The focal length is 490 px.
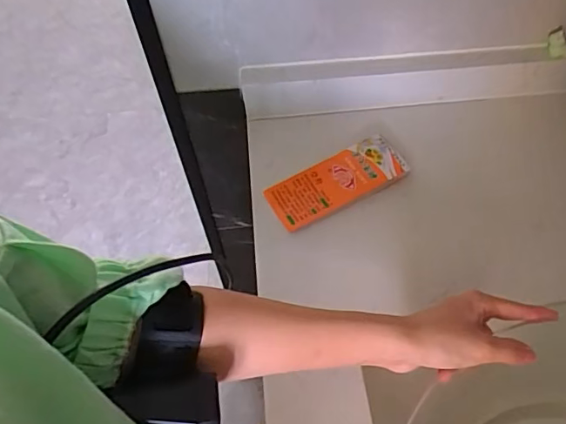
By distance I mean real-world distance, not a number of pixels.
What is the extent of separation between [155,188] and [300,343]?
1.373 m

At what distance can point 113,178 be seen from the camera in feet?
5.472

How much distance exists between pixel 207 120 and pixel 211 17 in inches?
6.21

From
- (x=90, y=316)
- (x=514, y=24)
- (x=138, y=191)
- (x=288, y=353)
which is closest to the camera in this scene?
(x=90, y=316)

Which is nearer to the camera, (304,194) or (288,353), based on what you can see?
(288,353)

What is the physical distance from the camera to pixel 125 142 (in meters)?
1.706

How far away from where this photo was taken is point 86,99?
1795mm

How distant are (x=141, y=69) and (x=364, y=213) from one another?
64.40 inches

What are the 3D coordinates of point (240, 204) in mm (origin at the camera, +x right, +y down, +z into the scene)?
(-64, -13, 780)

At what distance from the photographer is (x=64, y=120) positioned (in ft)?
5.783

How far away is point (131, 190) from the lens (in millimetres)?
1655

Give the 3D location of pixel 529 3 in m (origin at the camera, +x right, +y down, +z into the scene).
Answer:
(0.288, -0.244, 0.536)

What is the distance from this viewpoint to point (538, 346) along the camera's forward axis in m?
0.438

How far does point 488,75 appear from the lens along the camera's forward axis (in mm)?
560

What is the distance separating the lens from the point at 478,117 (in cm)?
59.5

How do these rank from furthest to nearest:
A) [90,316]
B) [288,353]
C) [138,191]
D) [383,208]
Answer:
1. [138,191]
2. [383,208]
3. [288,353]
4. [90,316]

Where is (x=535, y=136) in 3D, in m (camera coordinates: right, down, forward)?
(0.309, -0.092, 0.570)

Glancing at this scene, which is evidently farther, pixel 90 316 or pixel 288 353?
pixel 288 353

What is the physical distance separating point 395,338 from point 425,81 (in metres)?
0.334

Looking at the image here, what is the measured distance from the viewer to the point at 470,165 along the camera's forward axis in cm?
55.6

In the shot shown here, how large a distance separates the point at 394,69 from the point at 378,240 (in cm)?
20.7

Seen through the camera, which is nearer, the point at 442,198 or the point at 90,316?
the point at 90,316

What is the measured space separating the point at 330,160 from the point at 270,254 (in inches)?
4.76
